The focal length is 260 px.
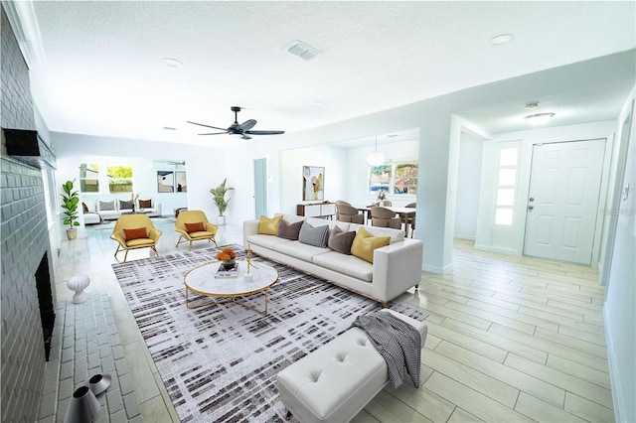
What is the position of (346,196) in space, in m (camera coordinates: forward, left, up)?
(9.68, -1.04, 0.57)

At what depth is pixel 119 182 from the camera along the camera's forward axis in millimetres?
10047

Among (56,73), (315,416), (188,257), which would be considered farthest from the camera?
(188,257)

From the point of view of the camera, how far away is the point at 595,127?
418 cm

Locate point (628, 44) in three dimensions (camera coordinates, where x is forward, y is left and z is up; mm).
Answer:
(2369, -2804, 1512)

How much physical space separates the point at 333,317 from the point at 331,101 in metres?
3.06

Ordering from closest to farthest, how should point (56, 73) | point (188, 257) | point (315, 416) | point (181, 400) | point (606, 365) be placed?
point (315, 416) → point (181, 400) → point (606, 365) → point (56, 73) → point (188, 257)

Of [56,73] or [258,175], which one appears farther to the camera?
[258,175]

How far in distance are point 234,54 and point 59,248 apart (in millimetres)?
5636

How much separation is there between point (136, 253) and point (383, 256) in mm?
4643

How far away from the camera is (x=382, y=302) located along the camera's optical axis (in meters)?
2.88

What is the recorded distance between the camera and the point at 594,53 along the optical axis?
2531 mm

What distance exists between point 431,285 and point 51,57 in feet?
16.2

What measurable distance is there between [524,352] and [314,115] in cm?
429

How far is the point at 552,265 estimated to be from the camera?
174 inches

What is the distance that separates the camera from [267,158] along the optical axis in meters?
6.91

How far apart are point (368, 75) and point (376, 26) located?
38.4 inches

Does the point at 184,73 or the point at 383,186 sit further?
the point at 383,186

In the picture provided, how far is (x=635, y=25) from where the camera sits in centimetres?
208

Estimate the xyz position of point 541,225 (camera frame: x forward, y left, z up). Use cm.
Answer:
(479, -407, -26)

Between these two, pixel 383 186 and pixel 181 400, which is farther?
pixel 383 186

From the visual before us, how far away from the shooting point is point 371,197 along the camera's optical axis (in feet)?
29.2

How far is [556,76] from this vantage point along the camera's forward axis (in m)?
2.84
